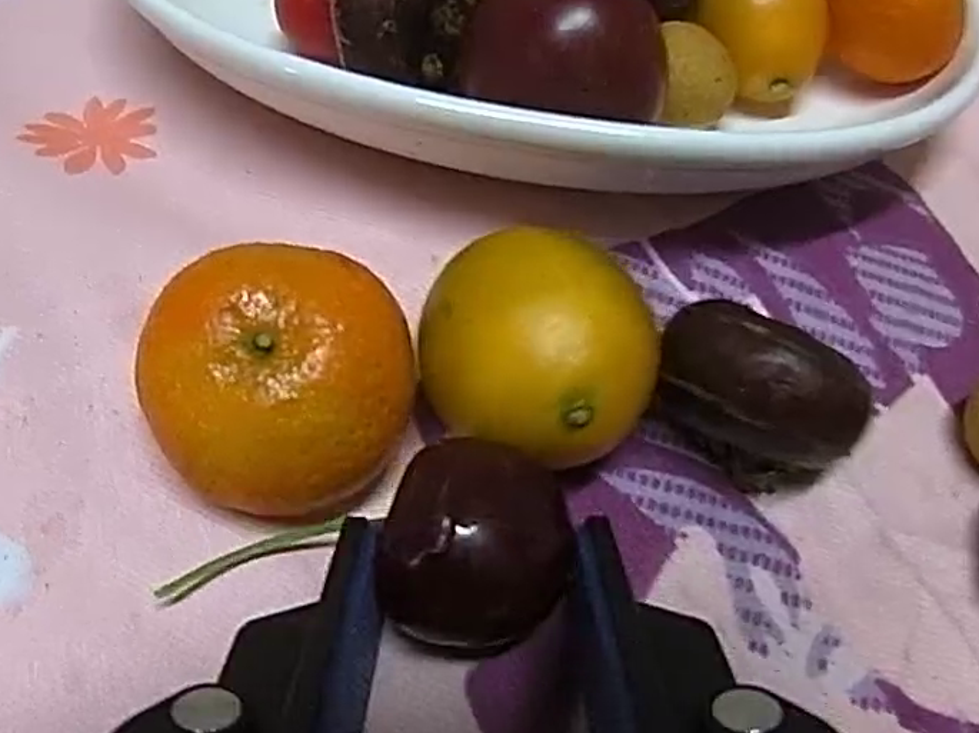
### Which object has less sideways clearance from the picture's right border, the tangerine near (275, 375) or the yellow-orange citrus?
The yellow-orange citrus

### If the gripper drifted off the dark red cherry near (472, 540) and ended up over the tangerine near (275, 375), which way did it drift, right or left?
Left

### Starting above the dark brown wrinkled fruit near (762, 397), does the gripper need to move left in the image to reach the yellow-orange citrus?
Yes

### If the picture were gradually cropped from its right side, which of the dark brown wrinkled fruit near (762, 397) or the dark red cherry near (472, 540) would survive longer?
The dark red cherry

